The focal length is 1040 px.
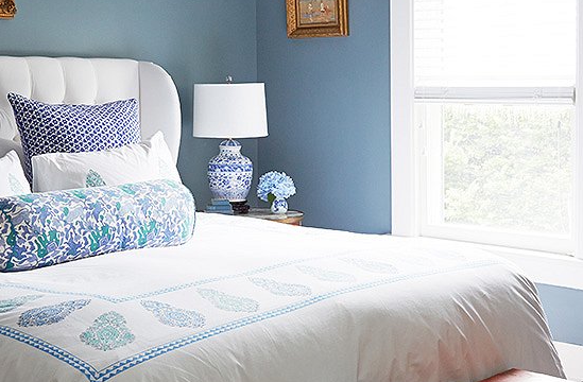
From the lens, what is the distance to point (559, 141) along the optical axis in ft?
15.6

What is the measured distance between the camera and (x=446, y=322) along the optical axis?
3.07 m

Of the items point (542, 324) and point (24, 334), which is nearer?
point (24, 334)

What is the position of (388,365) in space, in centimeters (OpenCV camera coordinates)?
(26, 47, 284)

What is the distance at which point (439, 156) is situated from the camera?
17.1 ft

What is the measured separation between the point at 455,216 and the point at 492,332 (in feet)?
6.48

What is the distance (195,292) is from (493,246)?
2453 millimetres

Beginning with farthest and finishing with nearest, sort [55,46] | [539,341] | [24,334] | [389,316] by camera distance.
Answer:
[55,46]
[539,341]
[389,316]
[24,334]

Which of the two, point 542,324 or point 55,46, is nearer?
point 542,324

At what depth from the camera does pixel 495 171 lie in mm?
4989

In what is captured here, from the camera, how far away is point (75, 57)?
481cm

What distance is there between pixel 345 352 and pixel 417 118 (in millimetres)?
2642

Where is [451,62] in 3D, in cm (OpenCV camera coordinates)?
(76, -61, 504)

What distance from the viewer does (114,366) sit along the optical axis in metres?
2.24

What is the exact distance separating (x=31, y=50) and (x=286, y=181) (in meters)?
1.42

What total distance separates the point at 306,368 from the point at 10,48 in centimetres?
260

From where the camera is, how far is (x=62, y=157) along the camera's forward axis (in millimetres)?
3878

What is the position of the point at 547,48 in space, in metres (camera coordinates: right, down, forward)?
(1.12, -0.63, 4.71)

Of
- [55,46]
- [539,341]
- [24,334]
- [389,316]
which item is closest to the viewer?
[24,334]

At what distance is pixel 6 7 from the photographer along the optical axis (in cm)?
453

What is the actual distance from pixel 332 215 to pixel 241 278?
2.57 meters

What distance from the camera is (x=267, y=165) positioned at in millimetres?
5827

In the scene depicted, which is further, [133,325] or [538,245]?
[538,245]
